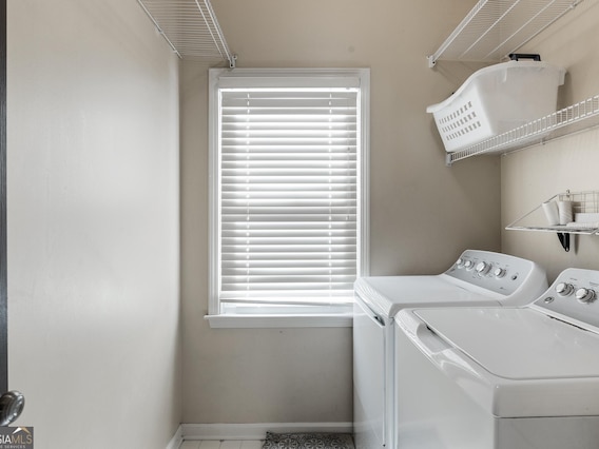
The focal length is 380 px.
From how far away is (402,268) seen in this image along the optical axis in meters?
2.20

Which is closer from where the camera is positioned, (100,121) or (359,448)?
(100,121)

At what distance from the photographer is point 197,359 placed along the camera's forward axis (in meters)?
2.21

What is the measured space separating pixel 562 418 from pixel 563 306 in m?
0.65

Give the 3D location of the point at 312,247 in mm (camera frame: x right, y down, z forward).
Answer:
(79, 134, 2230)

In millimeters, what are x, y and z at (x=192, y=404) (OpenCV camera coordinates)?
(-627, 1054, 2216)

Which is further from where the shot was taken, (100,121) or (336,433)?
(336,433)

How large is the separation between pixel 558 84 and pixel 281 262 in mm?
1599

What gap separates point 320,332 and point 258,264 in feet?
1.77

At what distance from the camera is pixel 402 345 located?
1256mm

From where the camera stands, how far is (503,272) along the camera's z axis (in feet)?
5.65

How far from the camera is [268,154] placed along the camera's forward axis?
7.29 feet

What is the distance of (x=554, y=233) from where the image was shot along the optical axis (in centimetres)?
171

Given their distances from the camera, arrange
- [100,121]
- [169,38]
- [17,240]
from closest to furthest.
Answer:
[17,240] < [100,121] < [169,38]

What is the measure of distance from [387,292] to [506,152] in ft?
3.77

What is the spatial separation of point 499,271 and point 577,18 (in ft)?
3.68

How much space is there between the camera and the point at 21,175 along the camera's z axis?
91cm

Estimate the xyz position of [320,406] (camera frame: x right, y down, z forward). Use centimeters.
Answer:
(12, 107, 221)

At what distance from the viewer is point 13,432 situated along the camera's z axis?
0.74m

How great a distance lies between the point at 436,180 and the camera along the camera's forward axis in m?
2.20

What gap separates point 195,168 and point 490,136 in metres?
1.56

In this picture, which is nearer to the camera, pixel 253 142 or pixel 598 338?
pixel 598 338

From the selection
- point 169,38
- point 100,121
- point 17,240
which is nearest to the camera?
point 17,240
